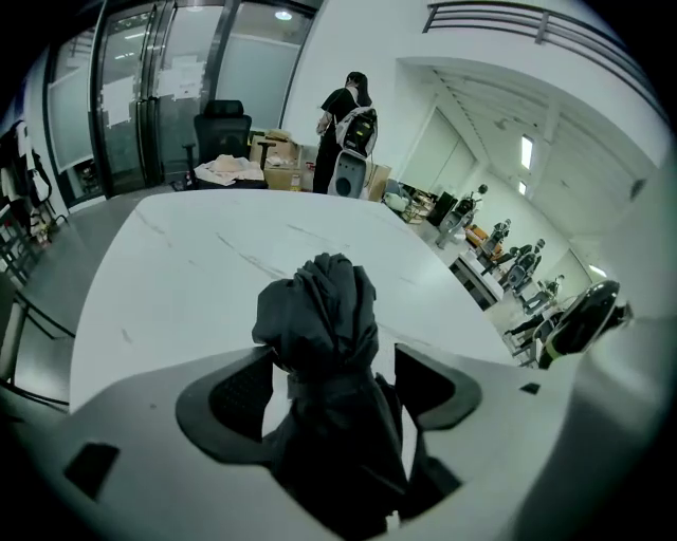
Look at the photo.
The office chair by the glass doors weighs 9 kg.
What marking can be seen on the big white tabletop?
Thin grey marble-like veins
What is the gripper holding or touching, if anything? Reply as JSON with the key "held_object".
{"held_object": "bunched dark fabric"}
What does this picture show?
A wide-angle view of an indoor workspace, with bunched dark fabric at the gripper above a white surface, and glass doors, an office chair, boxes and a standing figure in the background.
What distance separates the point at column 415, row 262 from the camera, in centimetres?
35.5cm
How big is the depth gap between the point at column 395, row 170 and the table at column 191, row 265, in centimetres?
259.5cm
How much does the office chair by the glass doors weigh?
The office chair weighs 9 kg.
